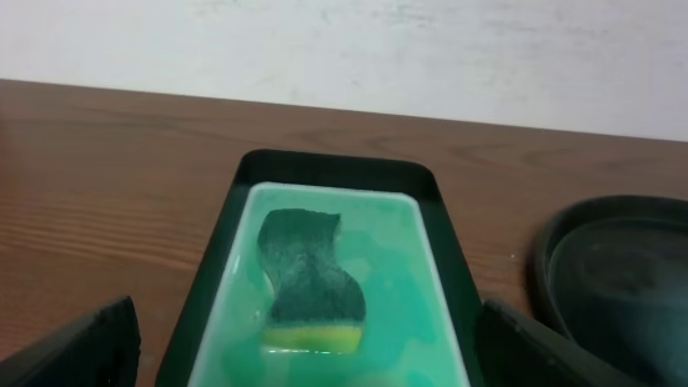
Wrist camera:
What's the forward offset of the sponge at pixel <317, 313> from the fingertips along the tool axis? Roughly 0.120 m.
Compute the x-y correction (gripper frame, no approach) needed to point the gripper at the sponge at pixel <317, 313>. Right by 0.007 m / down by 0.118 m.
